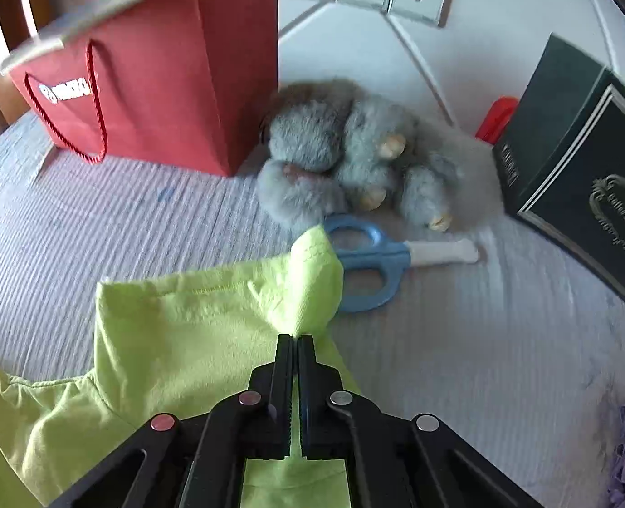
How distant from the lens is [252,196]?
19.6cm

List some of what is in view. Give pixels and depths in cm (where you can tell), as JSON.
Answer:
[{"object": "shirt", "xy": [187, 338], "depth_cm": 13.6}, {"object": "red gift bag", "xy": [168, 80], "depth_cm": 12.7}, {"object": "blue scissors", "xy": [367, 266], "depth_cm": 17.0}, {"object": "grey plush toy", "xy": [340, 153], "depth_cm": 17.6}, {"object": "dark box", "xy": [589, 180]}]

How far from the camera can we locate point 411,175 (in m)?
0.178

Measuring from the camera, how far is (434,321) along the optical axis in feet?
0.527

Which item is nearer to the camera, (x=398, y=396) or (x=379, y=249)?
(x=398, y=396)

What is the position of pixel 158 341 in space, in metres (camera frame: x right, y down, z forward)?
(-0.085, 0.048, 0.133)

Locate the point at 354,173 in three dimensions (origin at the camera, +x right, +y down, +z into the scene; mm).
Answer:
(28, -53, 178)

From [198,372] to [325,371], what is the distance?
74 mm

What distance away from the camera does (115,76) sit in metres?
0.119

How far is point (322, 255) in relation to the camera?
0.422 feet

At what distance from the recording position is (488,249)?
0.194 m

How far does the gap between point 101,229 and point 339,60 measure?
462 mm

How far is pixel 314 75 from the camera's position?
1.480 ft

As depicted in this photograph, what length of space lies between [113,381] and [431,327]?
0.191 m

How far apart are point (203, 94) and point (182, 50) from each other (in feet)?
0.107

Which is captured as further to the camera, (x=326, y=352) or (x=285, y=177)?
(x=285, y=177)

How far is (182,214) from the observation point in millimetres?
184

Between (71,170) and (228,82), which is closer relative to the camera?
(228,82)
